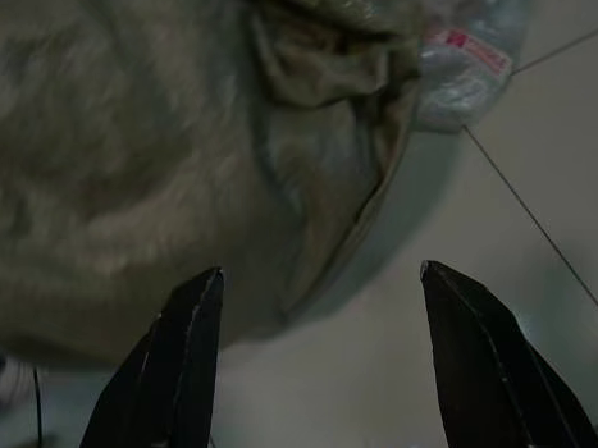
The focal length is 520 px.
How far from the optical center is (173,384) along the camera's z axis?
7.6 cm

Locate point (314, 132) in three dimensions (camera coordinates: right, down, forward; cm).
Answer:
(1.4, -8.6, 49.0)

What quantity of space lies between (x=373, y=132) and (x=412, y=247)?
13.37 inches

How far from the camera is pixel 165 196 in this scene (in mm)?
426

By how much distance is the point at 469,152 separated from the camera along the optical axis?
87.3 centimetres

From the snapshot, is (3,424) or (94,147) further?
(3,424)

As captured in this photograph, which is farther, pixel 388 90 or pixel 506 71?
pixel 506 71

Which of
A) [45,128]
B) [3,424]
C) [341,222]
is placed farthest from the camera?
[3,424]

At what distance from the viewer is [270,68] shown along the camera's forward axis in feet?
1.585

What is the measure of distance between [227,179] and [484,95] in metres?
0.593

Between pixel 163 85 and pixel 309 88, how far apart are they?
147mm

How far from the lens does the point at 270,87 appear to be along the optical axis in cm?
48.7

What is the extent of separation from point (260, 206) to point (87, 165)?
5.66 inches

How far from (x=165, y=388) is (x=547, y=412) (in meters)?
0.054

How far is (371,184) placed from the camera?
1.738 feet

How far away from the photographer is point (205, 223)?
1.412 ft

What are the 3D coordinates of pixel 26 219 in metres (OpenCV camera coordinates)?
(-0.221, -0.004, 0.416)

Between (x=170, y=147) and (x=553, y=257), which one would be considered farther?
(x=553, y=257)

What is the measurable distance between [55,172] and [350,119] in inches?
10.52

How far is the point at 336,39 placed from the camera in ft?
1.708

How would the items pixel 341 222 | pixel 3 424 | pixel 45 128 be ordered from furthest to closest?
pixel 3 424 > pixel 341 222 > pixel 45 128

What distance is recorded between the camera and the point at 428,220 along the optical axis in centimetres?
84.3

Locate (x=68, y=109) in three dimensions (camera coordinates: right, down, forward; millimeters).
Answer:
(-173, -86, 385)
